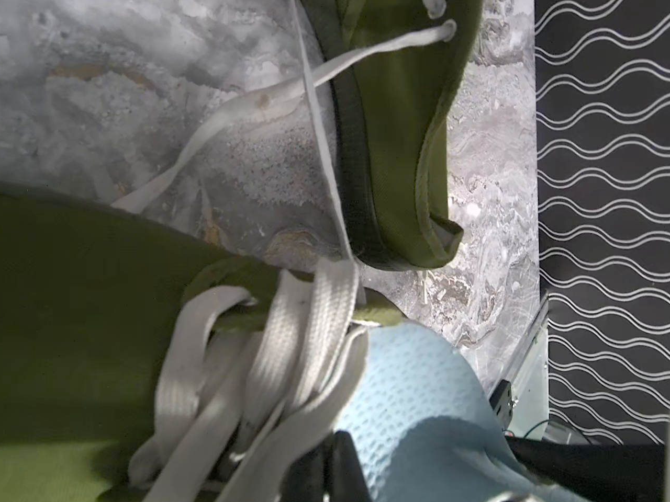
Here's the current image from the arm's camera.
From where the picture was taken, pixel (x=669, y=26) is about 15.7 inches away.
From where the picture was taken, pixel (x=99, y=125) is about 5.2 inches away.
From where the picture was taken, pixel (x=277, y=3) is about 7.1 inches away.
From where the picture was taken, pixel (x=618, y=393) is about 23.5 inches away.
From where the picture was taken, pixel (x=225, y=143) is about 6.6 inches away.
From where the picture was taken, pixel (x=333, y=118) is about 8.5 inches away.
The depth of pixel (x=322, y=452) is 3.3 inches.
